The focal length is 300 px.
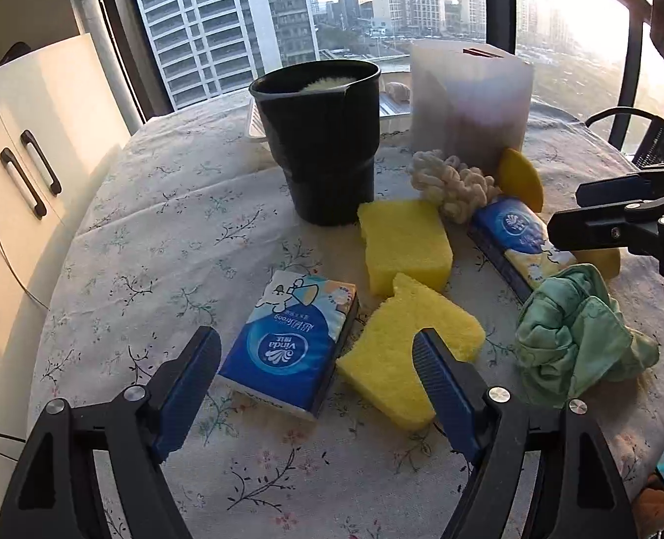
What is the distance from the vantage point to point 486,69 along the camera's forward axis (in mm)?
163

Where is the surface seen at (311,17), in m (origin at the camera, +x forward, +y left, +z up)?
(0.673, 0.050, 0.746)

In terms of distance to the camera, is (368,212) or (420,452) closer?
(420,452)

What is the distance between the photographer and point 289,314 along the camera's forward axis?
15.8cm

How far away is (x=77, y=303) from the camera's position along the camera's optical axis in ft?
0.70

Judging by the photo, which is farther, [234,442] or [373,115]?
[373,115]

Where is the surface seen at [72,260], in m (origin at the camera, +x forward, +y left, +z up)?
(0.251, 0.293, 0.006)

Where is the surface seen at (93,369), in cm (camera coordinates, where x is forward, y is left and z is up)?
(16.9, 17.9, -8.0)

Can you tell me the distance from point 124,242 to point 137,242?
0.073ft

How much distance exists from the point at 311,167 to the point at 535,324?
0.517 feet

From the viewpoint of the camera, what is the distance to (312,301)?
0.16 m

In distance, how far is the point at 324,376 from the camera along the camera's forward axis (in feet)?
0.46

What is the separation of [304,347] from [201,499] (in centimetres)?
10.6

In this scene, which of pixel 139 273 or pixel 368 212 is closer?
pixel 368 212

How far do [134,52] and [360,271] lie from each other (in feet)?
2.67

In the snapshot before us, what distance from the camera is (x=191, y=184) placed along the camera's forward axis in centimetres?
30.8

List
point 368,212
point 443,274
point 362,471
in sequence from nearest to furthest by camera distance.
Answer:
1. point 362,471
2. point 443,274
3. point 368,212

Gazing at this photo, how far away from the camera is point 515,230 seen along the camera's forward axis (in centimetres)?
17.8

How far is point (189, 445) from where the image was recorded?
0.14 m

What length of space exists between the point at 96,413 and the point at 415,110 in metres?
0.30

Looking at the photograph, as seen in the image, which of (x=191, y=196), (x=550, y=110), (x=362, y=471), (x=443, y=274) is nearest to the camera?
(x=362, y=471)

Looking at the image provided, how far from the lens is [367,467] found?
0.13 metres

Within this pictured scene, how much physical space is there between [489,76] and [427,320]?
0.18m
